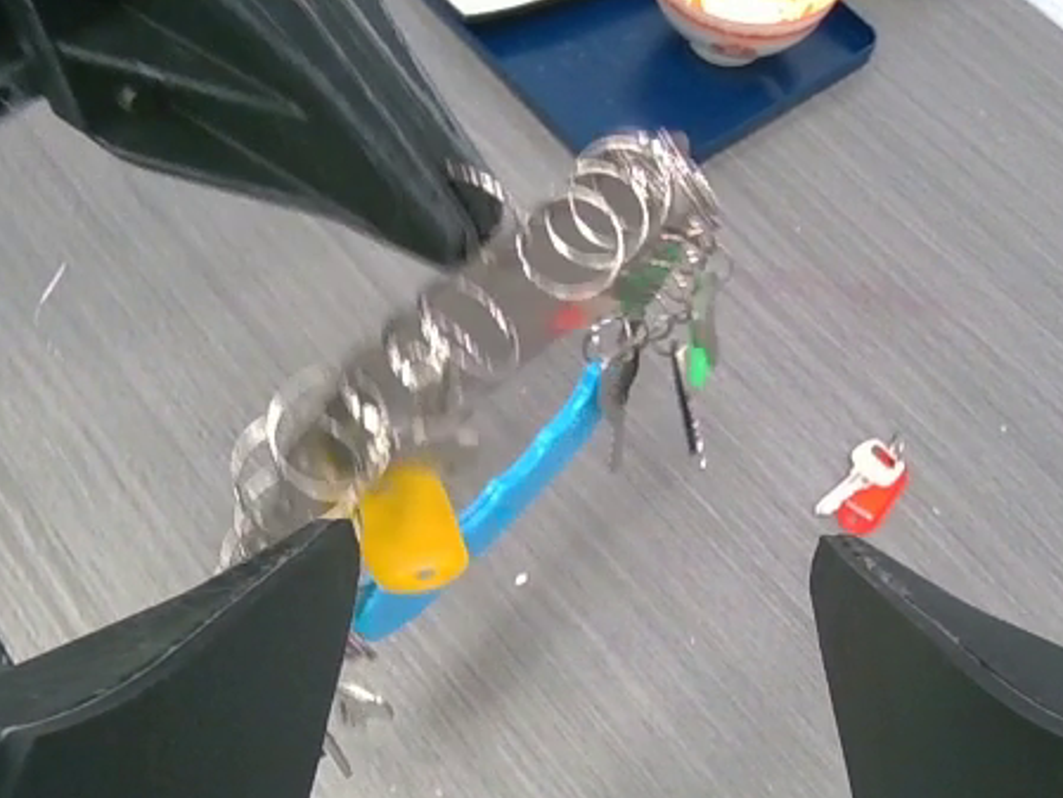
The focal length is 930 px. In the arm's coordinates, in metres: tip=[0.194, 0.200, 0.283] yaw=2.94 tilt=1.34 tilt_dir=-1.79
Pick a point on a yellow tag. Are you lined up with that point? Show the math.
Yellow tag: at (415, 550)
Going straight down, the gripper lands at: (534, 768)
Gap right in the picture ≈ -0.030 m
Gap up in the picture ≈ 0.011 m
Picture right, in the arm's axes = (cos(yaw), sin(yaw)) = (cos(2.94), sin(2.94)) = (-0.980, 0.200)
Picture up, in the arm's axes = (-sin(yaw), cos(yaw)) = (-0.200, -0.980)
Move = gap right × picture right + gap up × picture up = -0.030 × (-0.980, 0.200) + 0.011 × (-0.200, -0.980) = (0.027, -0.017) m
Goal = tip + move = (0.194, 0.200) + (0.027, -0.017) = (0.221, 0.183) m
Length of the move = √(0.027² + (-0.017)²) = 0.032 m
Lined up (within 0.02 m)? 0.032 ≥ 0.02, so no
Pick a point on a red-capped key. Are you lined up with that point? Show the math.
Red-capped key: at (862, 500)
Going straight down, the gripper lands at: (534, 768)
Gap right in the picture ≈ 0.152 m
Gap up in the picture ≈ 0.124 m
Picture right, in the arm's axes = (cos(yaw), sin(yaw)) = (cos(2.94), sin(2.94)) = (-0.980, 0.200)
Picture up, in the arm's axes = (-sin(yaw), cos(yaw)) = (-0.200, -0.980)
Move = gap right × picture right + gap up × picture up = 0.152 × (-0.980, 0.200) + 0.124 × (-0.200, -0.980) = (-0.174, -0.091) m
Goal = tip + move = (0.194, 0.200) + (-0.174, -0.091) = (0.020, 0.109) m
Length of the move = √((-0.174)² + (-0.091)²) = 0.196 m
Lined up (within 0.02 m)? 0.196 ≥ 0.02, so no
